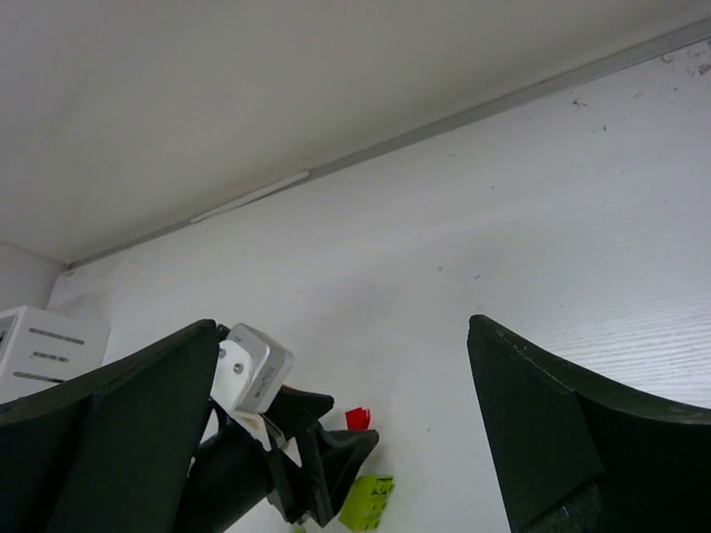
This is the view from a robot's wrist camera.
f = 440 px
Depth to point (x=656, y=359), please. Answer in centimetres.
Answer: 32 cm
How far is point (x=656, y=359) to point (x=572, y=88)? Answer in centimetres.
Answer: 28 cm
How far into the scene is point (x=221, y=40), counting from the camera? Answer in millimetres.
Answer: 435 mm
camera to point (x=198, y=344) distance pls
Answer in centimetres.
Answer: 13 cm
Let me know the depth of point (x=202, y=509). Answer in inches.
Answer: 10 in
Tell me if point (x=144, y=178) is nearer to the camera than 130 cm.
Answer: yes
